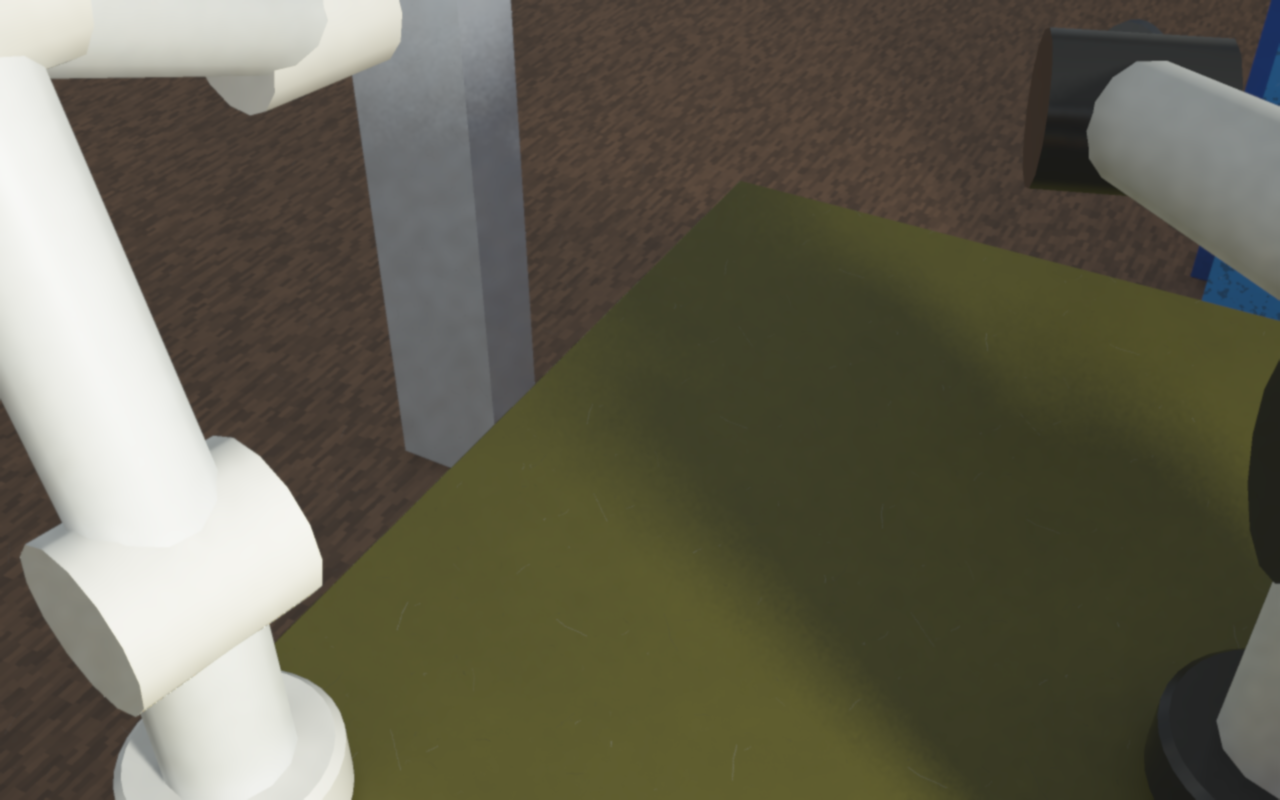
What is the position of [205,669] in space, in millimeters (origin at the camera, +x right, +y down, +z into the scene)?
(-165, 102, 514)

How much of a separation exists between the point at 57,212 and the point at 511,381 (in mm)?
1395

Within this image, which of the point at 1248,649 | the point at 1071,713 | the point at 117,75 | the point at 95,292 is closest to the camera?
the point at 95,292

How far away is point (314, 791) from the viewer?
0.57 meters

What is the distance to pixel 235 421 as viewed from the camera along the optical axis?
79.34 inches

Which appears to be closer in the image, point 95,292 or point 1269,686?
point 95,292

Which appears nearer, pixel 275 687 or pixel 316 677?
pixel 275 687

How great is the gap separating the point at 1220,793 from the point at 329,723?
38.1 centimetres

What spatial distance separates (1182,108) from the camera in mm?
623

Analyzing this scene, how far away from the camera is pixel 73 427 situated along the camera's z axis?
1.504 ft

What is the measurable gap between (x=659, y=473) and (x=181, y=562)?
0.34 m

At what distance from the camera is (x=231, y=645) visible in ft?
1.67

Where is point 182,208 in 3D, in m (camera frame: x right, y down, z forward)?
(-0.846, -0.354, 2.509)

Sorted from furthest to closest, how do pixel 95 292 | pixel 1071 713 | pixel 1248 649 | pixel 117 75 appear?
pixel 1071 713 → pixel 1248 649 → pixel 117 75 → pixel 95 292

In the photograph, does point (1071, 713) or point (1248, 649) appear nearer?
point (1248, 649)

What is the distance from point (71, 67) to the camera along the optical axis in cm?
48.4

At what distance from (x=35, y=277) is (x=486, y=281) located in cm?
126.2

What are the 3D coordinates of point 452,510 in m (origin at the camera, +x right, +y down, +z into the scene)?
(-0.104, 0.062, 0.756)

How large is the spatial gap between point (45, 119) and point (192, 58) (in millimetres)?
134

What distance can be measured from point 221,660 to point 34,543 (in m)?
0.08

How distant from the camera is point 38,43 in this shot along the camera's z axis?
426 millimetres

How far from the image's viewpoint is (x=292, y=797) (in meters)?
0.57

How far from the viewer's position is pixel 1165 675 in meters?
0.66
